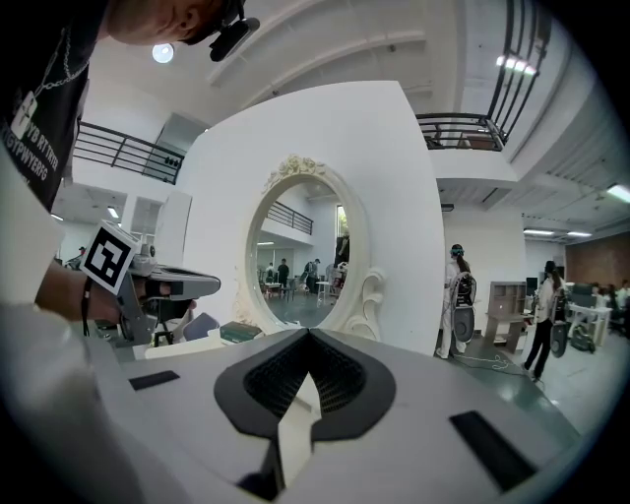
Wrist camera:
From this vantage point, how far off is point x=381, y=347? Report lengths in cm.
Its depth is about 7.4 centimeters.
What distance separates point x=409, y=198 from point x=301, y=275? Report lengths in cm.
Approximately 42.5 centimeters.
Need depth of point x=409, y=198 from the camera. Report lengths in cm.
35.7 centimeters or so.
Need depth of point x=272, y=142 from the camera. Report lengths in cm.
Close to 66.4 centimeters.
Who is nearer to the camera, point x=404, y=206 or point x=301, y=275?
That's point x=404, y=206.
